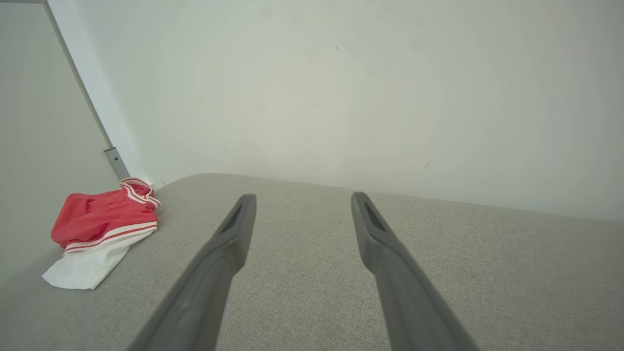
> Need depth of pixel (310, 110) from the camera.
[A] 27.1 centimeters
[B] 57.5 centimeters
B
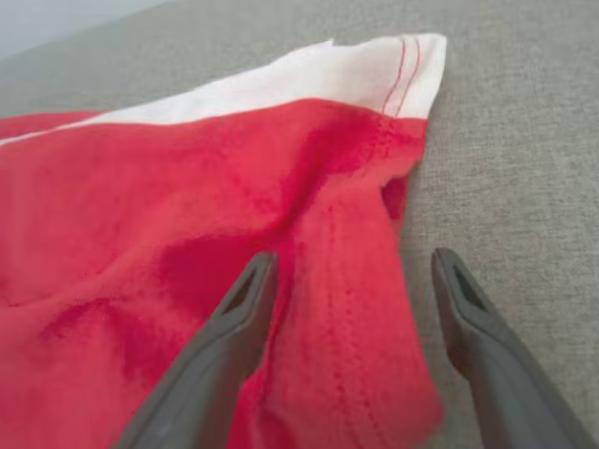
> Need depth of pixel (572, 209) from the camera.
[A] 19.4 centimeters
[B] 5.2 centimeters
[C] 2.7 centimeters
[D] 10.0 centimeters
D
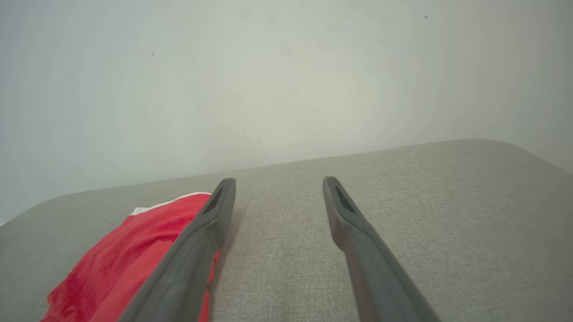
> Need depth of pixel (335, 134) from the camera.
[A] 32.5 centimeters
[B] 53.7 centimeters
B
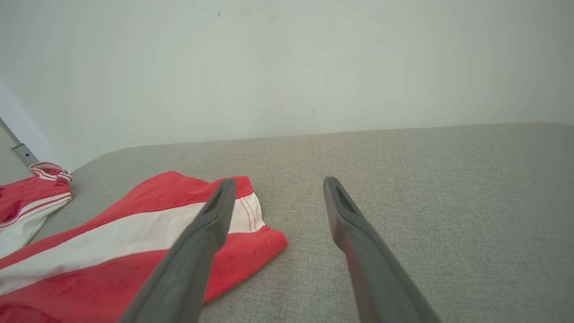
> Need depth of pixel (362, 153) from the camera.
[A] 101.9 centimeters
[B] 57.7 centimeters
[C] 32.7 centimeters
C
